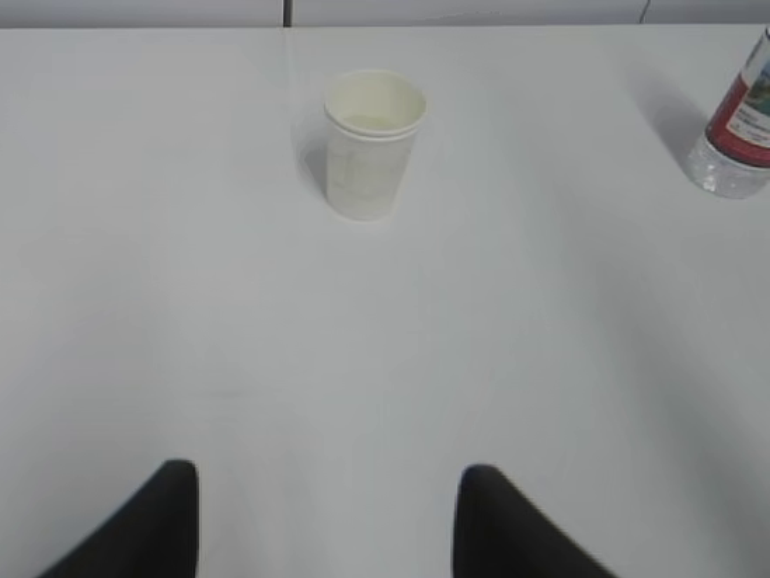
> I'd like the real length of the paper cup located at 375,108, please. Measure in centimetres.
Probably 10.2 centimetres.
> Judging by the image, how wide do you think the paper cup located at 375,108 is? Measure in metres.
0.055 metres
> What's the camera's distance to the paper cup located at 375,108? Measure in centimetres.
Roughly 48.8 centimetres from the viewpoint.
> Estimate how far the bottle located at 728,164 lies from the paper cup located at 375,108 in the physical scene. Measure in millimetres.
Estimated: 272 millimetres.
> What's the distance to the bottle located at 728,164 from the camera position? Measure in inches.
20.6 inches or so.
